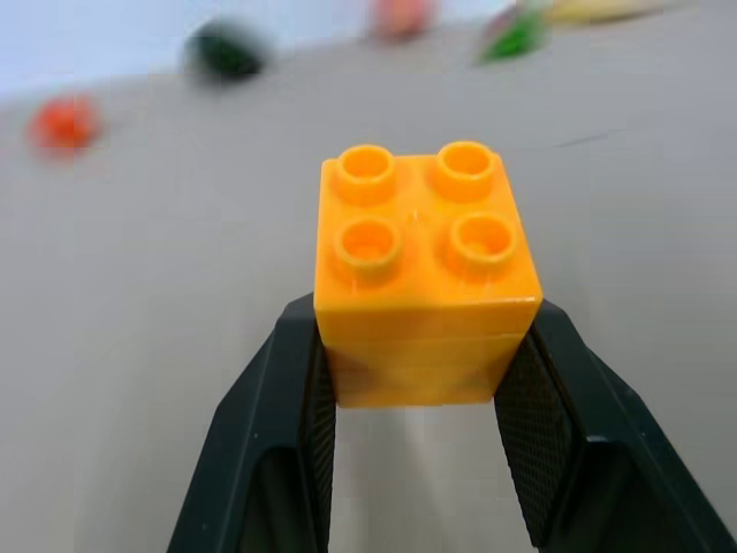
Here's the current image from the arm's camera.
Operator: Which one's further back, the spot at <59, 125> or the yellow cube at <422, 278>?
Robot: It would be the spot at <59, 125>.
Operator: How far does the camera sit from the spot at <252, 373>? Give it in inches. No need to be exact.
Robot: 3 in from the camera.
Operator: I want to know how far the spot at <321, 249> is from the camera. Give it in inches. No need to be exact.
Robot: It's about 3 in away.
